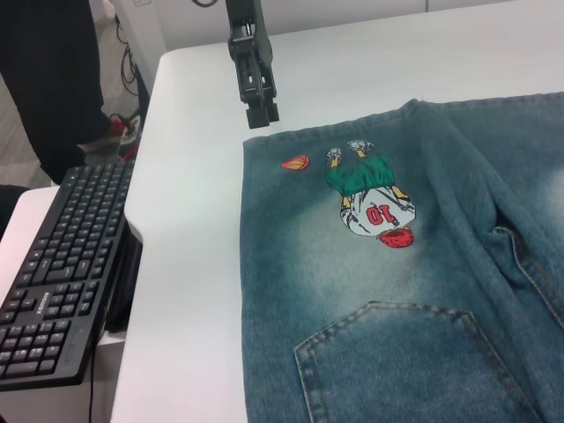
**Please report the distance between the lens and the black keyboard located at x=62, y=264. Report lengths in mm. Digits only.**
673

**Please report the distance between the lens and the spot at x=189, y=76. Report lengths in mm. Digits only.**
698

**Please report the distance between the lens and the spot at x=530, y=337. Report lengths in mm. Digits only.**
327

